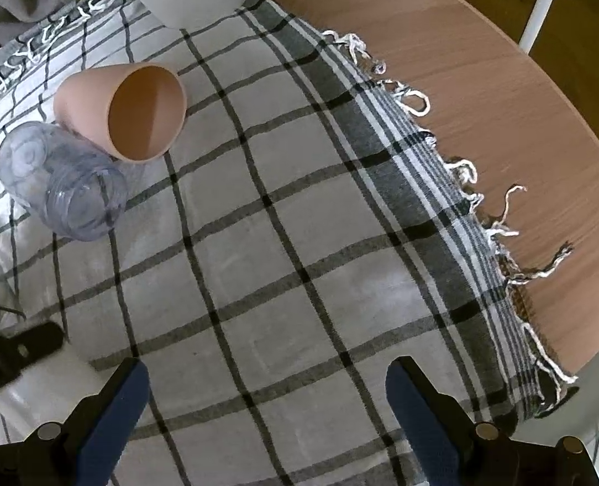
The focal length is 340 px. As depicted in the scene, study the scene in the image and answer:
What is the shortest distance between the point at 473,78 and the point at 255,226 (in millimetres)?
223

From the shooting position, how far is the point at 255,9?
0.282 meters

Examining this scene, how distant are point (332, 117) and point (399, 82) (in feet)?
0.214

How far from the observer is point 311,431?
0.167 metres

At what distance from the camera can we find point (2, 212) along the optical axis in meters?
0.247

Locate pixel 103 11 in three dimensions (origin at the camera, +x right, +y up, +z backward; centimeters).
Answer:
(-25.2, 32.3, -32.5)

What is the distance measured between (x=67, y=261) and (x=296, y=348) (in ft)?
0.610

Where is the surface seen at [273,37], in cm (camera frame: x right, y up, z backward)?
(-1.8, 18.3, -26.2)

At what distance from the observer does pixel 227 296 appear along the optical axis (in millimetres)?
197

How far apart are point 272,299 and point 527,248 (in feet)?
0.560

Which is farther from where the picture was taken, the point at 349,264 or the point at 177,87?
the point at 177,87

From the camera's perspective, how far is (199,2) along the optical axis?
10.32 inches

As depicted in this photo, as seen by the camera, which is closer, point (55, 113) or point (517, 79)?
point (55, 113)

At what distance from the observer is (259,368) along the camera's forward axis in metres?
0.182

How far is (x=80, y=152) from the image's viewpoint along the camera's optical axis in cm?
18.9

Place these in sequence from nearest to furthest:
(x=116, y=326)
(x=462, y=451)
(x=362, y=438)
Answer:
(x=462, y=451), (x=362, y=438), (x=116, y=326)

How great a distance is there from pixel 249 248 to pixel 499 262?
156 millimetres

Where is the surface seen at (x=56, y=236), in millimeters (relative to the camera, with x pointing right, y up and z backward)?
(-198, 9, -227)

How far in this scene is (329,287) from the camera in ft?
0.632

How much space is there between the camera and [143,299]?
0.663 ft

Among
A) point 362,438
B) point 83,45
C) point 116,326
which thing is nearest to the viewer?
point 362,438

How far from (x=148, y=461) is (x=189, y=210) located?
17.0 centimetres

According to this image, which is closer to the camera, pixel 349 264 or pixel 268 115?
pixel 349 264
